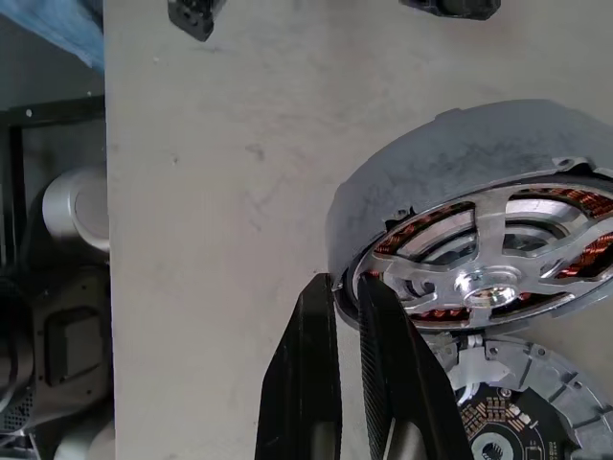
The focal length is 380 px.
[INFO] the spot at [463, 177] z distance from camera: 7.2 centimetres
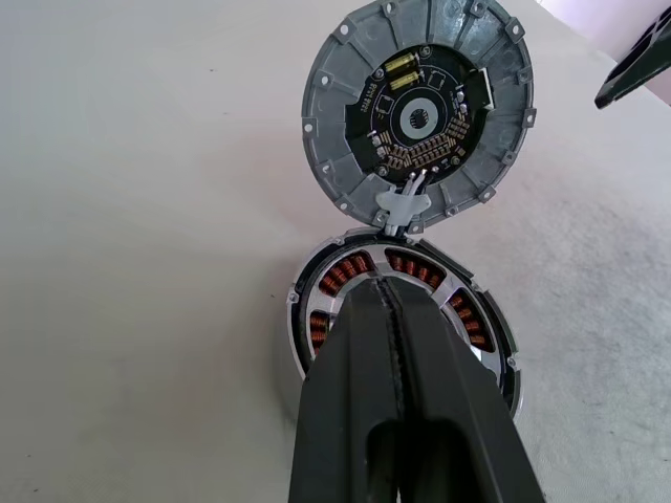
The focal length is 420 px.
[INFO] the spot at [597, 308] z distance from camera: 22.5 centimetres
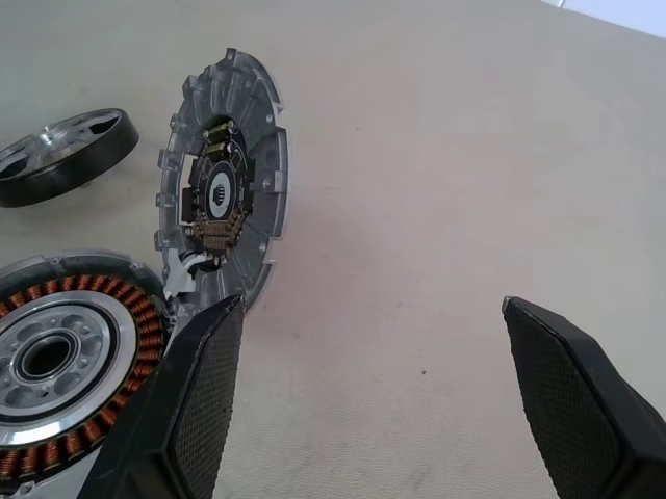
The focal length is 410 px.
[INFO] the spot at [567, 367] z distance from camera: 6.9 centimetres
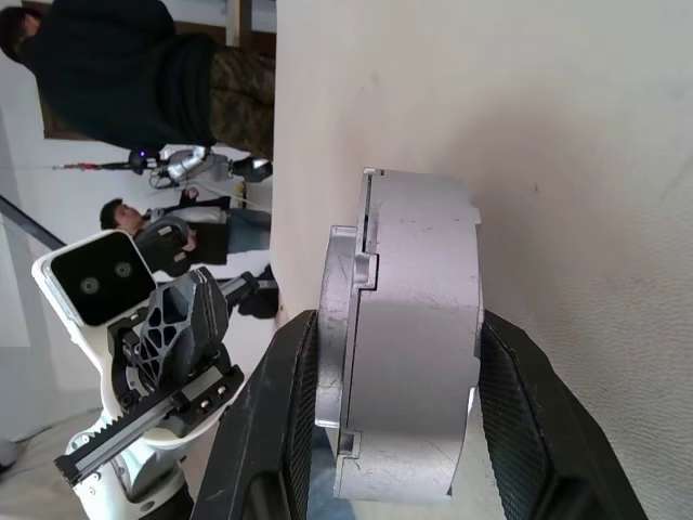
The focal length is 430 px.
[INFO] the spot at [214, 327] z distance from camera: 13.6 centimetres
